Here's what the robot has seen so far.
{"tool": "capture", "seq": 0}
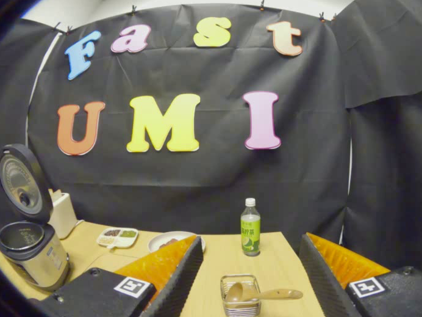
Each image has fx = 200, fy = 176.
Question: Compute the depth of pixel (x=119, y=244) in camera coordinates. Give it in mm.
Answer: Close to 616 mm.

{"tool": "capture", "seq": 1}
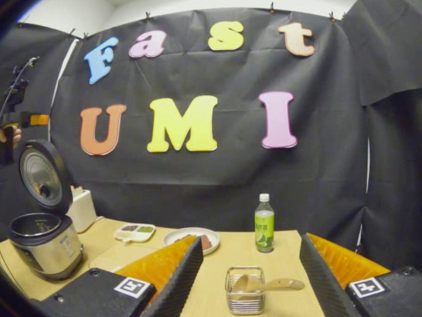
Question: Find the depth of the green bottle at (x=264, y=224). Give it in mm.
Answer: It's roughly 575 mm from the lens.

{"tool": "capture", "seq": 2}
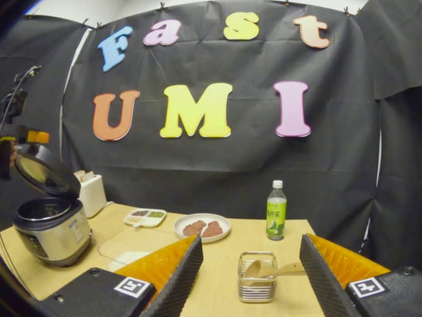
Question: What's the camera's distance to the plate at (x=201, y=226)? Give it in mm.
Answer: The camera is 683 mm from the plate at (x=201, y=226).

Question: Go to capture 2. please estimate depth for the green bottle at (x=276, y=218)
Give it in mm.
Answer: 581 mm, roughly.

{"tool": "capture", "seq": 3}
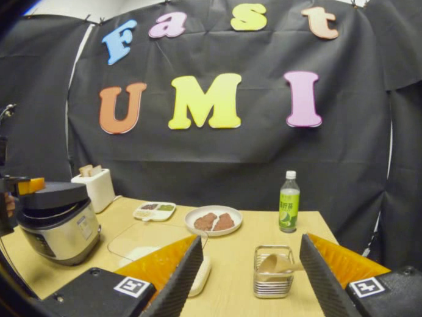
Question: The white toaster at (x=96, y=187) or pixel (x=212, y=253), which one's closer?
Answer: Pretty sure it's pixel (x=212, y=253).

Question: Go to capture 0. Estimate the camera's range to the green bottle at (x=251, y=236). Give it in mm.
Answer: The depth is 577 mm.

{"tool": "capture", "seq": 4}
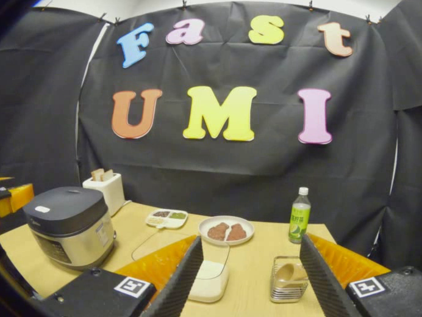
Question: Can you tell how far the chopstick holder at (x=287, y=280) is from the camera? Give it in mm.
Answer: 317 mm from the camera.

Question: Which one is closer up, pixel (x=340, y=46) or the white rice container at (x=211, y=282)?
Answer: The white rice container at (x=211, y=282).

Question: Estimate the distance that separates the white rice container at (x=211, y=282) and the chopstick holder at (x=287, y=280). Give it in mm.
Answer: I get 178 mm.

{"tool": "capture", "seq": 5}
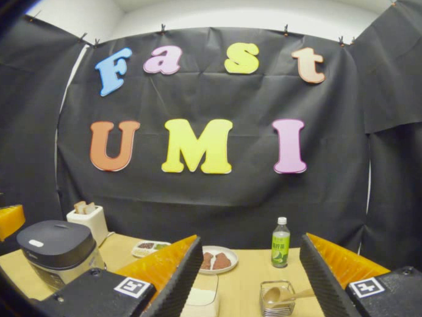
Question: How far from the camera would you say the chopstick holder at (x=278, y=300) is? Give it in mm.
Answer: The camera is 320 mm from the chopstick holder at (x=278, y=300).

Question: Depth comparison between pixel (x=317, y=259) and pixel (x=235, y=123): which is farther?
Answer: The more distant is pixel (x=235, y=123).

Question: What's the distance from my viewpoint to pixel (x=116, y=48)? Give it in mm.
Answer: I'd say 1034 mm.

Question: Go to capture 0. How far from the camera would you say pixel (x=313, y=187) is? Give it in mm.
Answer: Around 883 mm.

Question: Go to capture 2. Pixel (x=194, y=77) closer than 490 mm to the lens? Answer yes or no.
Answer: no

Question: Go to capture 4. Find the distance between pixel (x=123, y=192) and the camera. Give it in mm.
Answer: The depth is 1030 mm.

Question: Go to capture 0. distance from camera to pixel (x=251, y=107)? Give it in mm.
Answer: I'd say 912 mm.

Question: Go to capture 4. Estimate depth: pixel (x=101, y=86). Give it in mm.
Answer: About 1013 mm from the camera.

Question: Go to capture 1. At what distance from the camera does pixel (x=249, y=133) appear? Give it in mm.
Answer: Somewhere near 928 mm.

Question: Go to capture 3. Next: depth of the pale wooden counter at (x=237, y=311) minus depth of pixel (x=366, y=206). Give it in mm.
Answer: About -501 mm.

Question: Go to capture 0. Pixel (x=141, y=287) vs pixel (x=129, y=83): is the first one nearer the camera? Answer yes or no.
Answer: yes

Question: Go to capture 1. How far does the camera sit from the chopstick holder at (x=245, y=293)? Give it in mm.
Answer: Close to 295 mm.

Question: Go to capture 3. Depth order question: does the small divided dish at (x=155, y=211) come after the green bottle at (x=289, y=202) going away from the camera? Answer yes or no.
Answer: yes

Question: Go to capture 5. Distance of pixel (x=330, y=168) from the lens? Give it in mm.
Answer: Maybe 913 mm.

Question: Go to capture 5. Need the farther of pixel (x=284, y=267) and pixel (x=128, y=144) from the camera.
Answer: The farther one is pixel (x=128, y=144).

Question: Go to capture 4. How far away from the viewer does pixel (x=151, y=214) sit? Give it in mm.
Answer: Approximately 801 mm.

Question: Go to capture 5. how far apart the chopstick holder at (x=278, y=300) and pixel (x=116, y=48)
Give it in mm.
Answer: It's about 1627 mm.

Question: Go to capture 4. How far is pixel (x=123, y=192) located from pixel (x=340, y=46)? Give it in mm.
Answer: 1562 mm or so.

